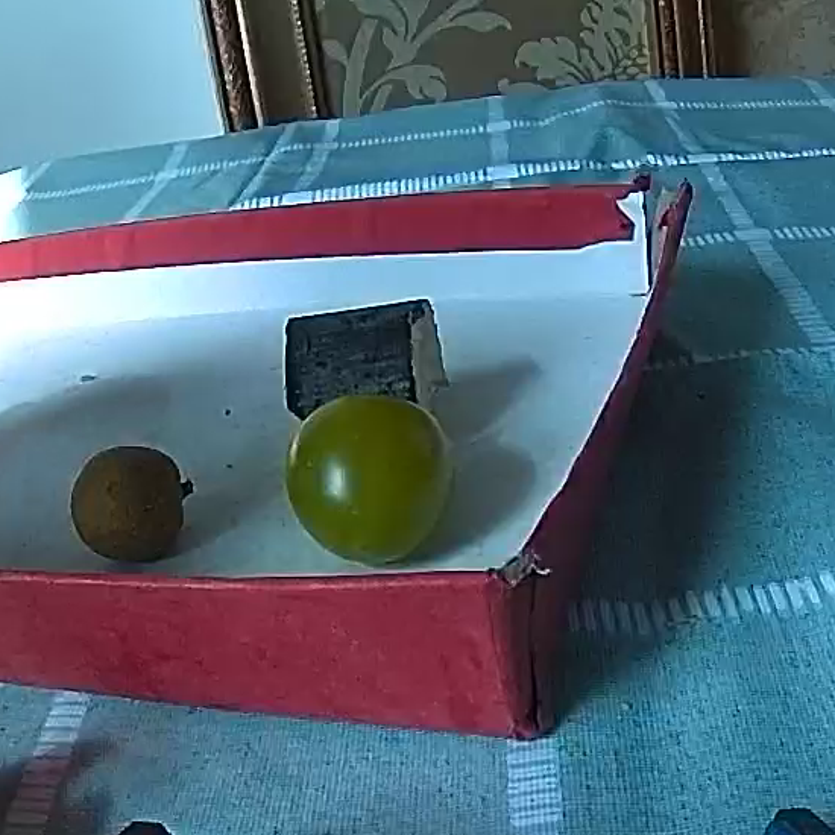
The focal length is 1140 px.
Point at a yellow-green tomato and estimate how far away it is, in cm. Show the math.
Location: (369, 459)
Edges: (287, 457), (448, 497)
Size in pixels = √((448 − 287)² + (497 − 457)²) = 166 px
Actual size ≈ 3.4 cm
Depth = focal length × actual size / size in pixels = 1140 × 3.4 / 166 = 23.3 cm
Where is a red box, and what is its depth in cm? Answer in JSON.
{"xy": [132, 328], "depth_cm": 36.6}
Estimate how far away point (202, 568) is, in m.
0.24
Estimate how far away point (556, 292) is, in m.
0.33
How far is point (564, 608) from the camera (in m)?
0.21
